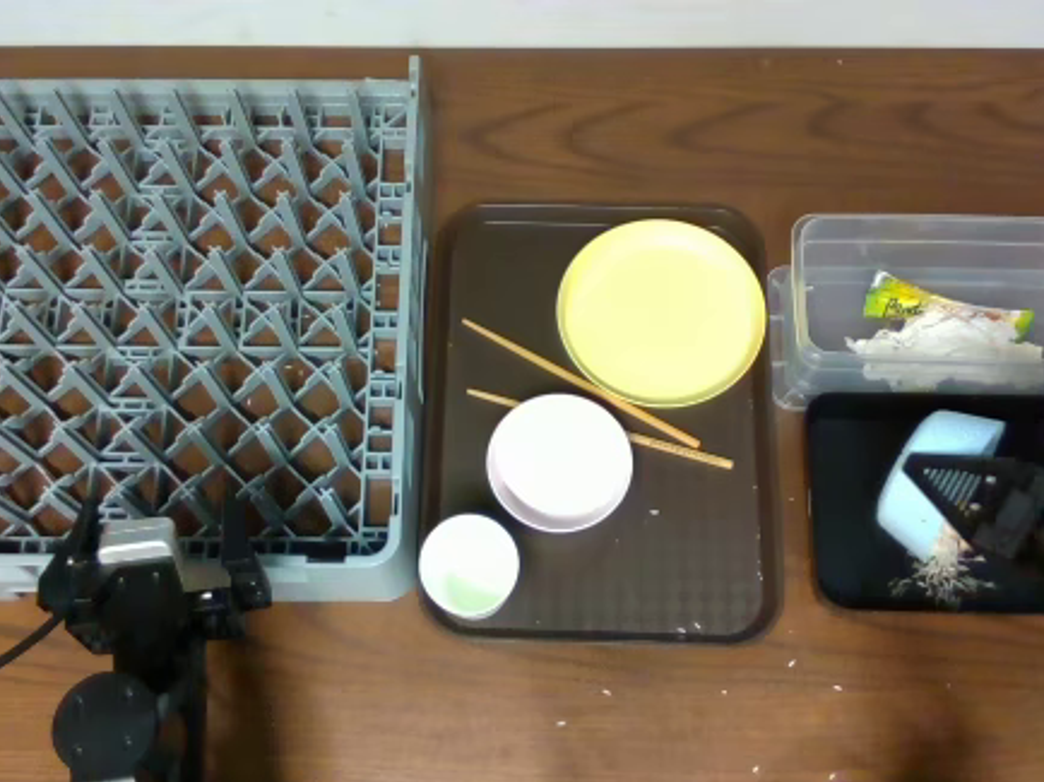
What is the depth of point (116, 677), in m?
0.603
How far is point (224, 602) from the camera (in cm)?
69.3
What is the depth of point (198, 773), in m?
0.668
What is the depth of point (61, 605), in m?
0.708
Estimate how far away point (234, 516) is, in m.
0.734
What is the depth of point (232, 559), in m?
0.706
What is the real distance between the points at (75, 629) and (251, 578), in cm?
11.2
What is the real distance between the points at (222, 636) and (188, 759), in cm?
9.7
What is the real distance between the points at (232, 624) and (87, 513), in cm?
12.4
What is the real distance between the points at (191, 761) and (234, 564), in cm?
12.2
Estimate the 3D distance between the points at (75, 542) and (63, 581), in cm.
3.2
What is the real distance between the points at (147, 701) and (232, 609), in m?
0.107
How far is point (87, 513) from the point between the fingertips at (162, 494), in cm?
5.0
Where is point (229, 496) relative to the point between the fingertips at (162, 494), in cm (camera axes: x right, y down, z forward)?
4.9, 0.1, -1.1
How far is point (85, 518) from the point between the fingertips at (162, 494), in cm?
5.3
